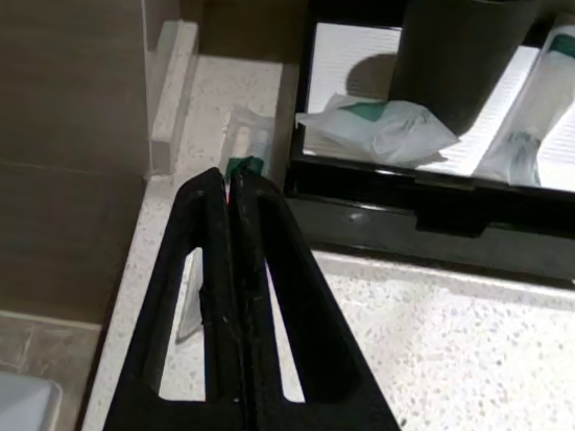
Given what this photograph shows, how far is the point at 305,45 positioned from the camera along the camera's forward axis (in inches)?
20.65

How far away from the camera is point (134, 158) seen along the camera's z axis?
1.643 ft

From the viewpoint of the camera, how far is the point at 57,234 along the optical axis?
0.576m

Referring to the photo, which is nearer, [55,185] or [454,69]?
[454,69]

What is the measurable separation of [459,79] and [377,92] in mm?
72

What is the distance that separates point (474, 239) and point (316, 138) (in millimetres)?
126

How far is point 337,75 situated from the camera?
50.8cm

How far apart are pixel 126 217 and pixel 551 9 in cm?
38.4

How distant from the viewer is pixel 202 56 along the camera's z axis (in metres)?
0.605

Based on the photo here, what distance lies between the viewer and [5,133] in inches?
19.18

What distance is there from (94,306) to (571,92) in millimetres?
461

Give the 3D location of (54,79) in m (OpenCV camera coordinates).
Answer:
(-0.160, -0.094, 0.449)

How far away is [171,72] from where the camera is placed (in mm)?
522

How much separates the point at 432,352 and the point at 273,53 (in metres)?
0.300

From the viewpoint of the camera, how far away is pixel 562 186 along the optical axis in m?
0.477

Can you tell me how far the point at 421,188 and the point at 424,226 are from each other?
0.030 meters

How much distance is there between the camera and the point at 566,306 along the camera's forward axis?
49.8 centimetres

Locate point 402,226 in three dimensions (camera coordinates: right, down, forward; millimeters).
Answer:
(75, 8, 477)

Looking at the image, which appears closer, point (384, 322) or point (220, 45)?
point (384, 322)

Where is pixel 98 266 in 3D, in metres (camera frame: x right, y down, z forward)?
(-0.175, 0.047, 0.608)

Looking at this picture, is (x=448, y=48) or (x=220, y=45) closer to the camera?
(x=448, y=48)
